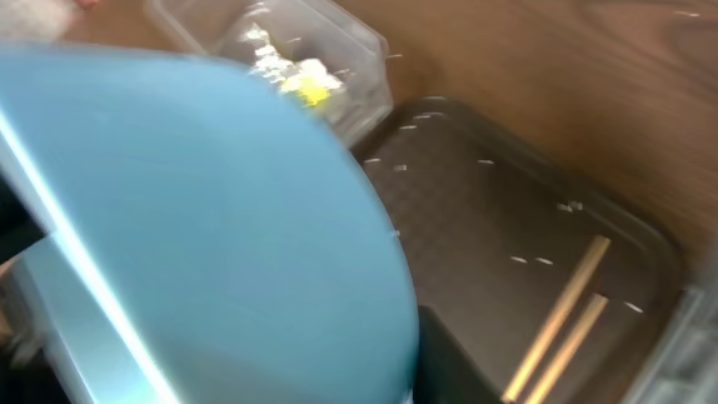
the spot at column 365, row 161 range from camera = 43.5 cm
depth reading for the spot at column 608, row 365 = 30.8 cm
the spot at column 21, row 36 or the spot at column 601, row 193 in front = the spot at column 601, row 193
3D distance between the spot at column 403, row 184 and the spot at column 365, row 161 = 5.0 cm
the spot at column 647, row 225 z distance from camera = 33.9 cm
